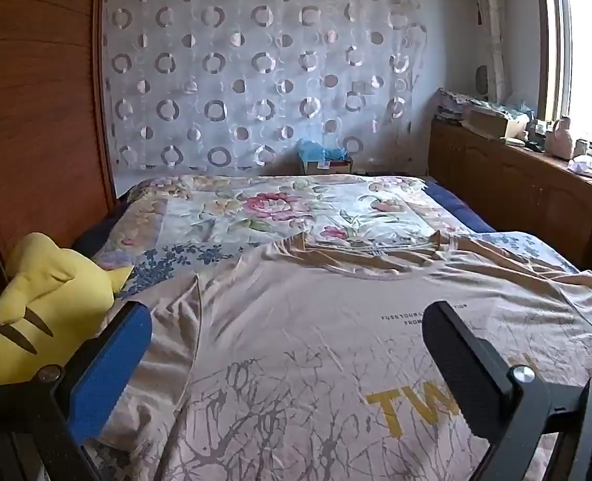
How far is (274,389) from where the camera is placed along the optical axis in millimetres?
242

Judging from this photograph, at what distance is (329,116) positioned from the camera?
2012 mm

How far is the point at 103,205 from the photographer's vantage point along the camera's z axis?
1087 millimetres

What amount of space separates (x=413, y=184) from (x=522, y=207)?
2.080 ft

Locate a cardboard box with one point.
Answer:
(337, 167)

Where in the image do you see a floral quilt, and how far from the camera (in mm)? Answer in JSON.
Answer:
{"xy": [284, 208], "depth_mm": 1210}

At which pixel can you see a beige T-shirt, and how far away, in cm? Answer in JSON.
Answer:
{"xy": [305, 336], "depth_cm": 29.8}

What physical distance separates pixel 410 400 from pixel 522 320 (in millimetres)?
182

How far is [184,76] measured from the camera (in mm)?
1751

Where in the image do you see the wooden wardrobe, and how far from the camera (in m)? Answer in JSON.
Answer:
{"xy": [30, 72], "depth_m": 0.546}

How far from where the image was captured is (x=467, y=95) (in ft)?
6.596

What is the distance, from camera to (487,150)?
1.628m

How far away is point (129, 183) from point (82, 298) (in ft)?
5.904

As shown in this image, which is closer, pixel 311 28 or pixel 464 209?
pixel 464 209

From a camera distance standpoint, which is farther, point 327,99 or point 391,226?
point 327,99

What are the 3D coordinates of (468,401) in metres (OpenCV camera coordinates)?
(0.049, 0.046, 0.075)

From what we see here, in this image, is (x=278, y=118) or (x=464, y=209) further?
(x=278, y=118)

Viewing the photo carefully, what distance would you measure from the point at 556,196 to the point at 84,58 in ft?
6.713

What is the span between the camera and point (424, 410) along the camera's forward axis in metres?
0.221

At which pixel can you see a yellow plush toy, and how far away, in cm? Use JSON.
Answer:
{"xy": [41, 309], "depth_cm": 39.9}

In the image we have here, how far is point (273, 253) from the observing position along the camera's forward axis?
1.383 feet

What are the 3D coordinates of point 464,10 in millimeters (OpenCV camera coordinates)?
(1270, -1656, 1715)
